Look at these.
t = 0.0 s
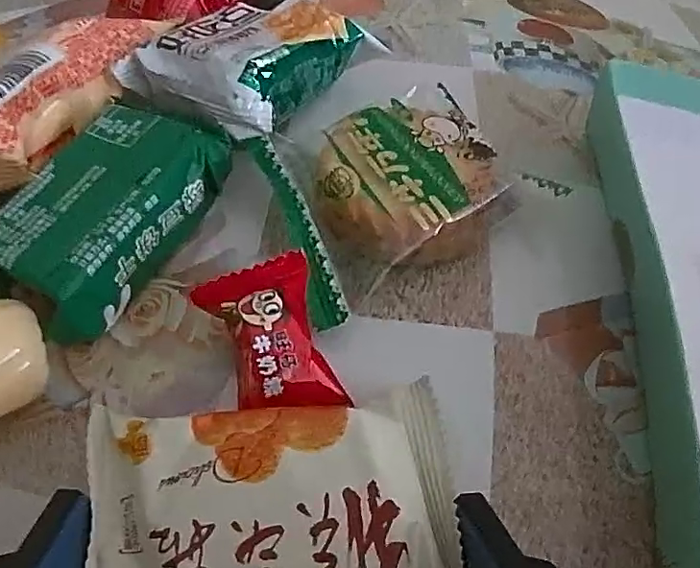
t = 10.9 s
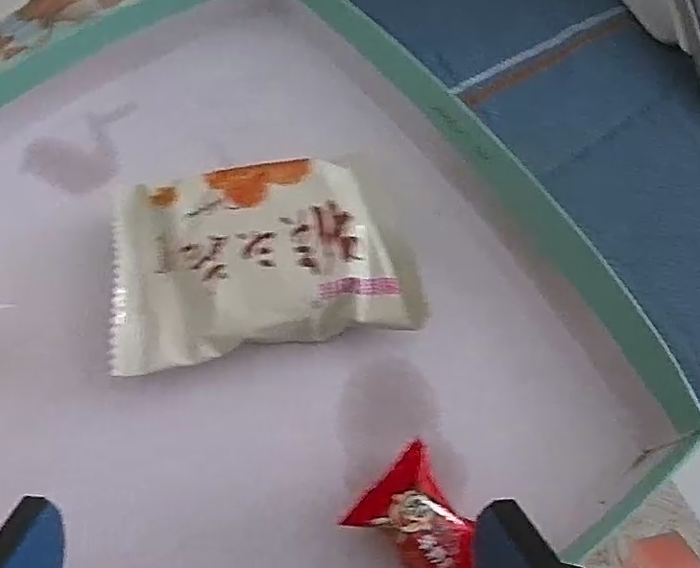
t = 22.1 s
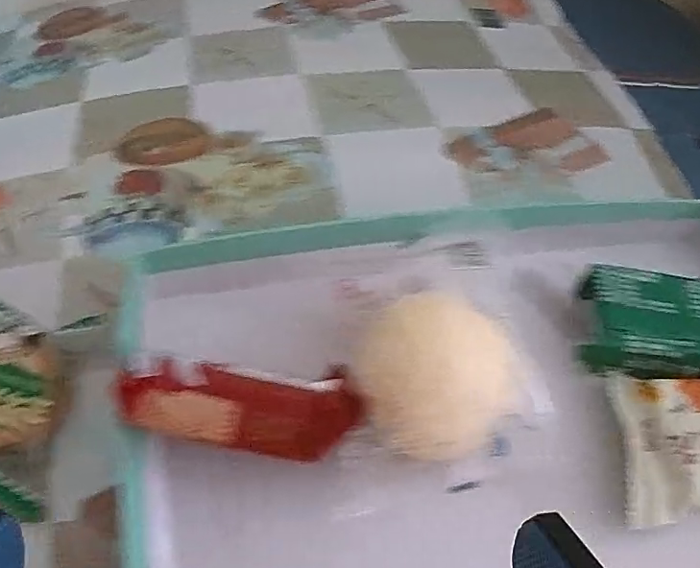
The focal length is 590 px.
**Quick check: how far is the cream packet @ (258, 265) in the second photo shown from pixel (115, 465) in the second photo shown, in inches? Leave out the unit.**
2.8

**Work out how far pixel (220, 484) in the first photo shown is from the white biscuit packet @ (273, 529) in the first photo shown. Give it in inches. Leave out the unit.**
0.5

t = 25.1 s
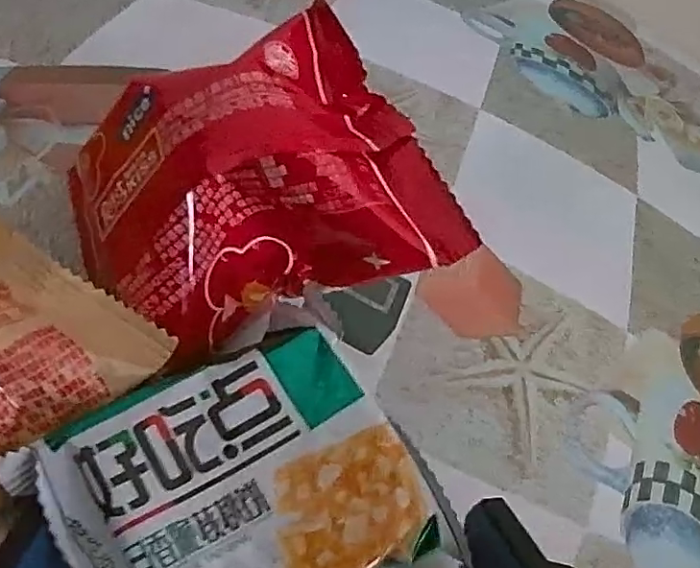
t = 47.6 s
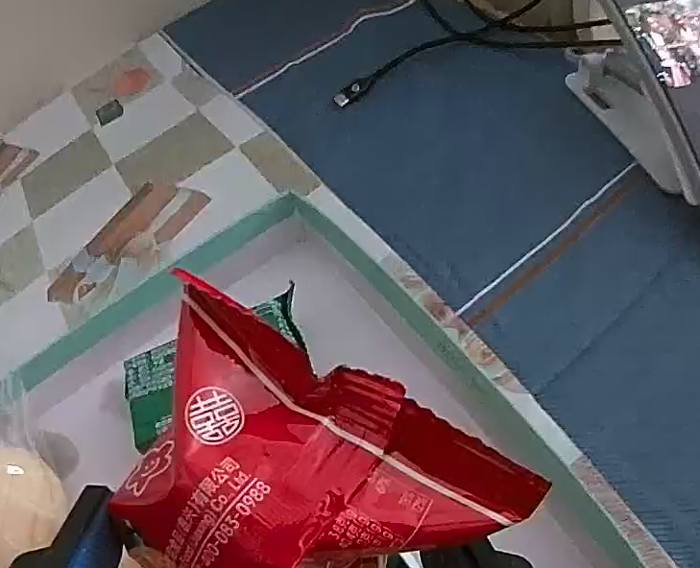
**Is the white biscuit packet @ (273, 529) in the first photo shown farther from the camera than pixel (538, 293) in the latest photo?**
no

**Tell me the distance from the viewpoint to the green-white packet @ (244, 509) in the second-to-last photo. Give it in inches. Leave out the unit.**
3.7

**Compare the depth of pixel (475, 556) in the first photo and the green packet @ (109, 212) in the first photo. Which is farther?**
green packet @ (109, 212) in the first photo

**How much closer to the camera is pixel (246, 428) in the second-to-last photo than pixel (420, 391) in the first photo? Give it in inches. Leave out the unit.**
1.0

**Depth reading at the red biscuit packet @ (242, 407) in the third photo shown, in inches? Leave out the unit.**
6.7

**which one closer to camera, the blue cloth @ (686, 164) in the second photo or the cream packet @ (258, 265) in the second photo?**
cream packet

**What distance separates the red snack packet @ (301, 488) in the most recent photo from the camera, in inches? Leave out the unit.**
3.3

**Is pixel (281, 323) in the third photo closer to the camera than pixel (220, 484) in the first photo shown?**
no

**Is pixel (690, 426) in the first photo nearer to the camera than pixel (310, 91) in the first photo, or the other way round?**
pixel (690, 426) in the first photo

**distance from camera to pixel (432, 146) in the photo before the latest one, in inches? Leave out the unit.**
7.3

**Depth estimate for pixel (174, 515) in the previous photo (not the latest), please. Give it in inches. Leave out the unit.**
3.6

